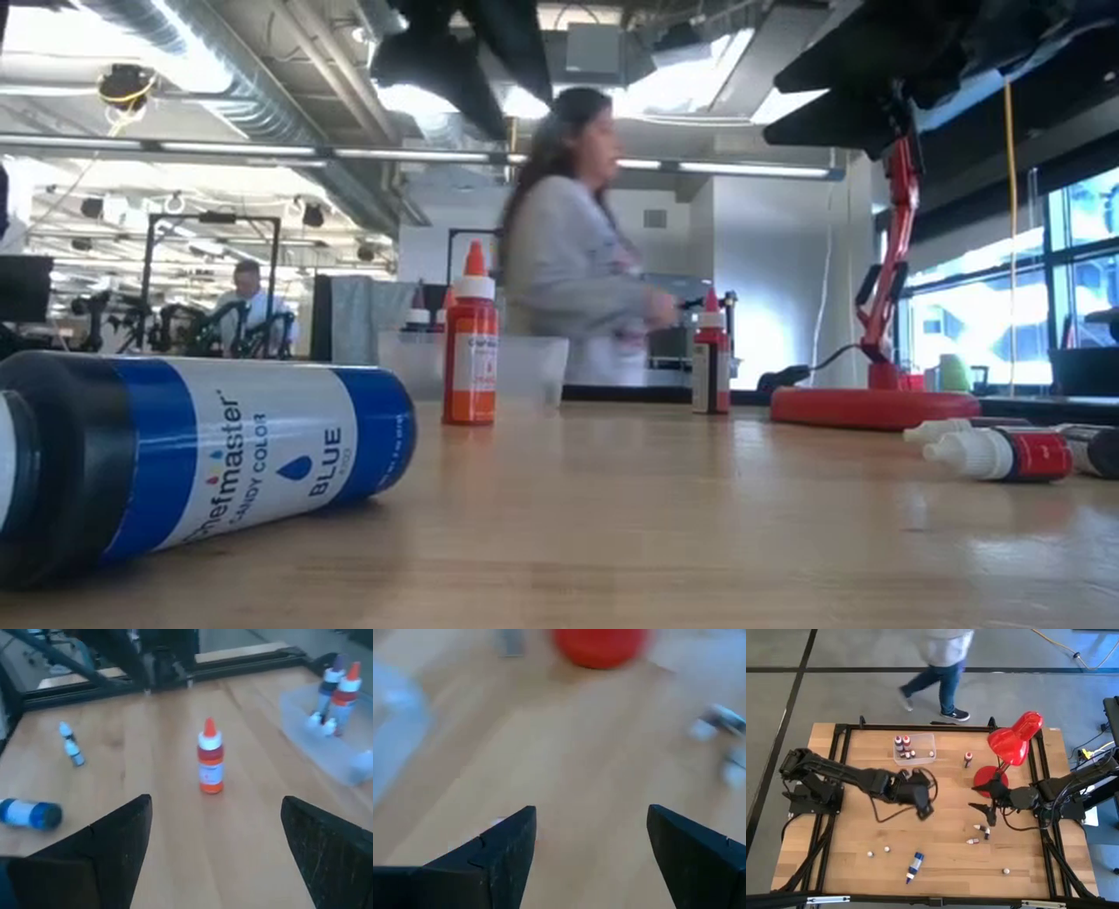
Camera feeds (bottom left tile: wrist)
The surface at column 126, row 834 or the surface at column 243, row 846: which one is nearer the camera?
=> Should be the surface at column 126, row 834.
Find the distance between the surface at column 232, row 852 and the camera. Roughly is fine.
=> Estimated at 30 centimetres.
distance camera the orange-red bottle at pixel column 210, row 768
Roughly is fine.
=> About 33 centimetres.
